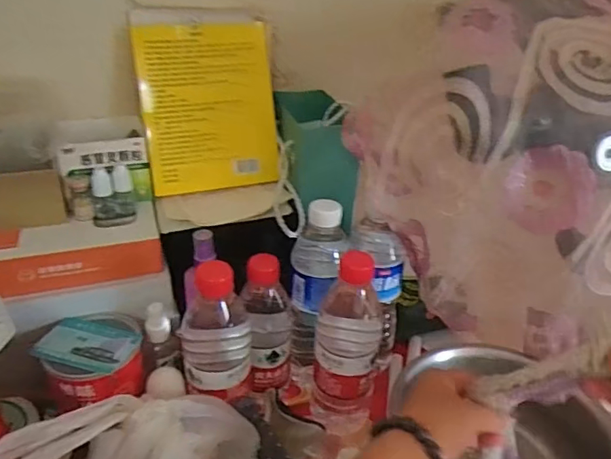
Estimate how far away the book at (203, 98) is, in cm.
56.9
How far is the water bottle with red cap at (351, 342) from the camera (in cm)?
50.8
